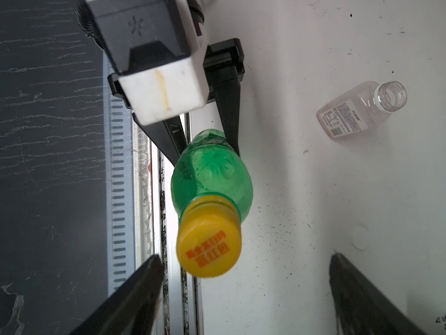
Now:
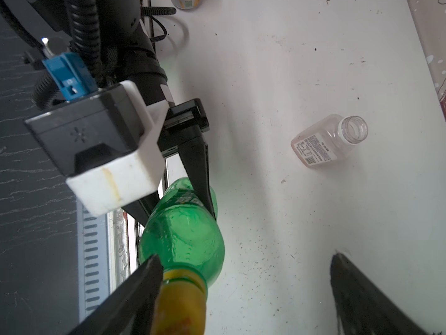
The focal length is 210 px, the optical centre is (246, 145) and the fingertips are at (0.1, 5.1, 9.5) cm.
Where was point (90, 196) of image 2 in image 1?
[141, 100]
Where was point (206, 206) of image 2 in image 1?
[236, 151]
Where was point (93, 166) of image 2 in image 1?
[146, 68]
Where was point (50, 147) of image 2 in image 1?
[107, 36]
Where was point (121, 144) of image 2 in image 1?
[177, 45]
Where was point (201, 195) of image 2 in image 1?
[231, 140]
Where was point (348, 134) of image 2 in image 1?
[384, 100]
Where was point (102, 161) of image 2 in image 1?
[155, 63]
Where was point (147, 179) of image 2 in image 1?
[196, 91]
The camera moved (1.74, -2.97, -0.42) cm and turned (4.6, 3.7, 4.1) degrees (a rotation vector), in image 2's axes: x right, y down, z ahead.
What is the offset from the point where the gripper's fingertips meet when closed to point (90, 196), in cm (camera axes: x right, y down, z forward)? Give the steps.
Match in image 1: (141, 100)
Lens distortion: small, but non-square pixels can throw off triangulation
Estimated depth ≈ 9.0 cm
Right of the camera = (x - centre x) · depth / focal length = (90 - 246) · 9.0 / 210 = -6.7 cm
Down from the camera = (y - centre y) · depth / focal length = (196 - 145) · 9.0 / 210 = 2.2 cm
From the fingertips = (right, down, depth) - fingertips = (-6.7, 2.2, 9.0) - (0.1, 5.1, 9.5) = (-6.8, -2.9, -0.5) cm
Would the fingertips close on that exact spot? no
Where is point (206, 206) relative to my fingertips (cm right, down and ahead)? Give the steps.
Match in image 1: (236, 151)
Lens distortion: small, but non-square pixels can throw off triangulation
Estimated depth ≈ 17.7 cm
Right of the camera ≈ -3.4 cm
Down from the camera ≈ 4.8 cm
From the fingertips = (right, down, depth) - fingertips = (-3.4, 4.8, 17.7) - (0.1, 5.1, 9.5) = (-3.5, -0.3, 8.2) cm
Would the fingertips close on that exact spot? no
